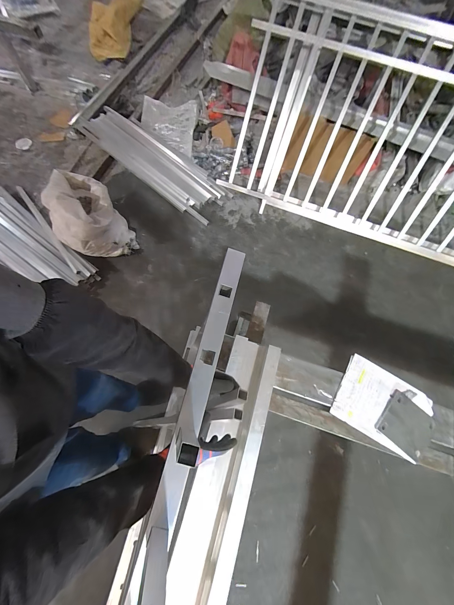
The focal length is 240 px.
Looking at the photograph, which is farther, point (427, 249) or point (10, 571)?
point (427, 249)

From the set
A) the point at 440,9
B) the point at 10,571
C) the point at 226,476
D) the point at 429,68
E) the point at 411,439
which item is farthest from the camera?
the point at 440,9

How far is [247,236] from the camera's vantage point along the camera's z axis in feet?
5.427

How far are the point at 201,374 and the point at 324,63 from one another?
2.302m

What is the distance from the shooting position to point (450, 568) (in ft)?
3.579

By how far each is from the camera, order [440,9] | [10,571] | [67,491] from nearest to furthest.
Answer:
[10,571]
[67,491]
[440,9]

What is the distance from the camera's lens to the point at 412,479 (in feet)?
4.132

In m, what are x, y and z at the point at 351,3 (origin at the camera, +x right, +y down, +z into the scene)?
(0.595, -1.433, 1.167)

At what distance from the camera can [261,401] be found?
2.327ft

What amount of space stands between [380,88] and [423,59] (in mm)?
199

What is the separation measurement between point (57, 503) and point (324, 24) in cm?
212.2

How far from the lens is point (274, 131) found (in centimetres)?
178.2

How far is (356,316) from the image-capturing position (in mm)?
1439

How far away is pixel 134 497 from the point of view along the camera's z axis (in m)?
0.399

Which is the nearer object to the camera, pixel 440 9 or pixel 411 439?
pixel 411 439

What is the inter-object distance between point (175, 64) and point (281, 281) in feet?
6.603

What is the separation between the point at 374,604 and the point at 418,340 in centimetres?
124.0

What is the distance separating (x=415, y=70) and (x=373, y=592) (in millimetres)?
2543

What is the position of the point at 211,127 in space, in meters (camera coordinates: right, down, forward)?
(-0.110, -1.270, 1.769)

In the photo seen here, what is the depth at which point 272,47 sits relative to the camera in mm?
1859

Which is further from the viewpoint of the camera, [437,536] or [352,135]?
[352,135]

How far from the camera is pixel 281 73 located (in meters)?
1.436

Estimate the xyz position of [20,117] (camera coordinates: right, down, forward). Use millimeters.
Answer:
(-1515, -1356, 1788)
